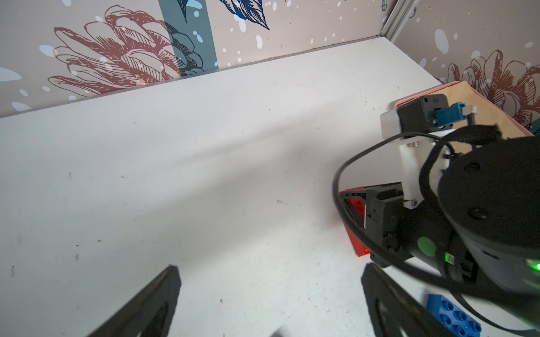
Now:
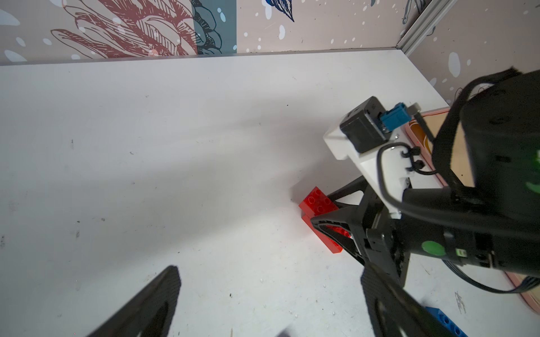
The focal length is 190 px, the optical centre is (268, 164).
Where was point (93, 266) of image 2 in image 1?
[91, 285]
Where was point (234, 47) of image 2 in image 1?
[216, 64]
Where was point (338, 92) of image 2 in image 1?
[320, 89]
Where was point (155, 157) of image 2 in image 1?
[144, 177]
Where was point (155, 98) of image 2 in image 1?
[142, 123]
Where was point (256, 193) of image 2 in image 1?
[242, 198]
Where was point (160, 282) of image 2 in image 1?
on the gripper
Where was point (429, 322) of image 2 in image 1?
on the gripper
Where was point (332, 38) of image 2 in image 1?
[310, 38]
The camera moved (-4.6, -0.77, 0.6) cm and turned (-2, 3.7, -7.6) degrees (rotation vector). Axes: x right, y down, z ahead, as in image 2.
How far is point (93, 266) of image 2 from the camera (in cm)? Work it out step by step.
Match in image 1: (91, 285)
Lens distortion: small, but non-square pixels can throw off triangulation
Depth ≈ 20.3 cm
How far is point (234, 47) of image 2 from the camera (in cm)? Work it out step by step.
Match in image 1: (216, 64)
Lens distortion: small, but non-square pixels can throw off triangulation
Depth ≈ 43.5 cm
